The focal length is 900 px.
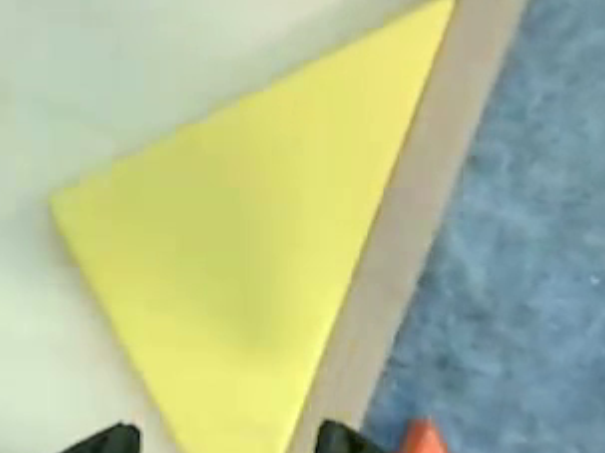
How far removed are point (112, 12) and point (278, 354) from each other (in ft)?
0.220

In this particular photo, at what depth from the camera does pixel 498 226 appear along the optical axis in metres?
0.167

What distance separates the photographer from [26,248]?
0.527 ft

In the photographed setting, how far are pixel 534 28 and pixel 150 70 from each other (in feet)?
0.214

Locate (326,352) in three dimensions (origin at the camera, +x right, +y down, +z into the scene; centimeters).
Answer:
(0.4, 2.3, 16.4)

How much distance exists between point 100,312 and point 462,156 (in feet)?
0.227

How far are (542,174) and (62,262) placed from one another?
0.086 m

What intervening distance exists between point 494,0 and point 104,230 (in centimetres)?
7.6

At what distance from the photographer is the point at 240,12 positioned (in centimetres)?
15.8

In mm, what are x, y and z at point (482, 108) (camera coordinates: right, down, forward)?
(30, -20, 162)

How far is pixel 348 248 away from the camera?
162 mm

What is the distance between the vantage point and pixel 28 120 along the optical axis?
6.21 inches

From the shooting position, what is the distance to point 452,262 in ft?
0.549

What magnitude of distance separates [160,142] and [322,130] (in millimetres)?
28

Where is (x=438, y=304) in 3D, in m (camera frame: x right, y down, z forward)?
(0.024, 0.014, 0.168)

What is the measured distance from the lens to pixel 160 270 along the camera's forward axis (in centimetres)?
16.0

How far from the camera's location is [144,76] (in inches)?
6.25

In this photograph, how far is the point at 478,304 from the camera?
169 mm
